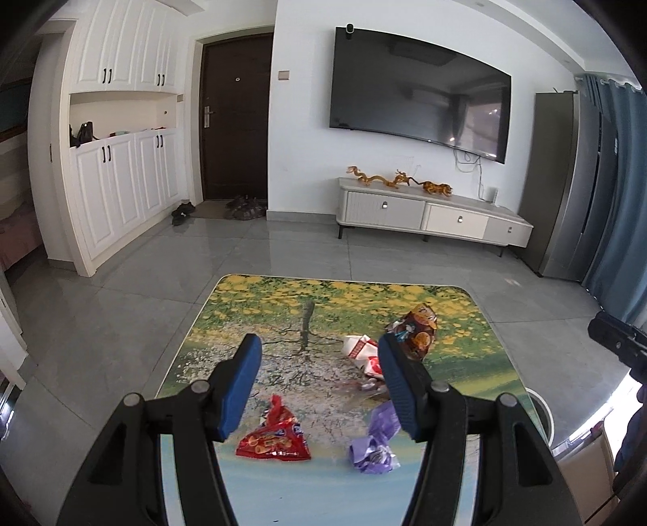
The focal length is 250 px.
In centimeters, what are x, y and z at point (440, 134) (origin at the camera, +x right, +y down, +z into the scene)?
(95.5, -109.5, 158.9)

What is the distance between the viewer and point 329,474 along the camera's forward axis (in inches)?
8.49

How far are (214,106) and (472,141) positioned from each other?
2.596m

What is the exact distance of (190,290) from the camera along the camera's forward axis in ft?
4.091

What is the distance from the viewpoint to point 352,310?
0.475 m

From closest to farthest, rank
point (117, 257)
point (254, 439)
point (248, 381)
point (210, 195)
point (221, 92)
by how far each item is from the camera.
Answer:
point (248, 381) < point (254, 439) < point (117, 257) < point (221, 92) < point (210, 195)

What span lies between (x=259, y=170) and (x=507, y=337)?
2.604m

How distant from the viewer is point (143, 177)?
168.0cm

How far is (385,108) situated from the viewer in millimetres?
1520

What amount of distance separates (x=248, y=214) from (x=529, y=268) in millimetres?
2663

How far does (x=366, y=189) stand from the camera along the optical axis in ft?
5.433

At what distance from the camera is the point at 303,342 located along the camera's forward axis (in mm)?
400

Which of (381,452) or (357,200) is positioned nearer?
(381,452)

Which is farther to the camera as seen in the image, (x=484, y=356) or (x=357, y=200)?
(x=357, y=200)

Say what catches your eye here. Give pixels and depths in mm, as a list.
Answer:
- bench (477, 352): 375 mm

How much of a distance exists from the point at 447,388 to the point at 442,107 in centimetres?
213.6

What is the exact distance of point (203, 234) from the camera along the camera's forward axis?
1870 mm

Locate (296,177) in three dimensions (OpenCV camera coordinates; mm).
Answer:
(-193, -783, 1928)
